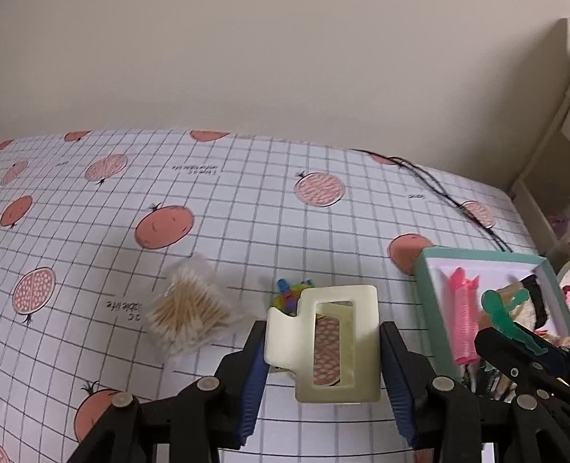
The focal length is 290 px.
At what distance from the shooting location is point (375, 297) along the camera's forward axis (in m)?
0.117

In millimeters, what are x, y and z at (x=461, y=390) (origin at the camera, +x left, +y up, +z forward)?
(-48, -44, 61)

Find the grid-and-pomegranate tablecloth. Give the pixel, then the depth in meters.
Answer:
(238, 194), 0.359 meters

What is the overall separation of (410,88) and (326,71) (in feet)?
0.479

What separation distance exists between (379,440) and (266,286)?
0.174m

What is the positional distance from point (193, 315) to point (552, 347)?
259mm

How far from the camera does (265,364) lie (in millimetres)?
98

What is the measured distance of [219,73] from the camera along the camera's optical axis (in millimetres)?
446

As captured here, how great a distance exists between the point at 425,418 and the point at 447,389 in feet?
0.035

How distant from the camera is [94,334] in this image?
22.0 centimetres

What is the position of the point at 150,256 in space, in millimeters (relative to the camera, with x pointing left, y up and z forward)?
(143, -24, 285)

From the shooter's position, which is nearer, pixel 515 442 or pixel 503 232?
pixel 515 442

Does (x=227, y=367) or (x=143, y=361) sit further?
(x=143, y=361)

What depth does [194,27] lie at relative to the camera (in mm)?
385

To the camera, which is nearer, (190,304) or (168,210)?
(190,304)

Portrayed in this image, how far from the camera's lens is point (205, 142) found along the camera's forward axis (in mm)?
434

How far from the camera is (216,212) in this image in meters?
0.335

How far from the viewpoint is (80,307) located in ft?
0.771
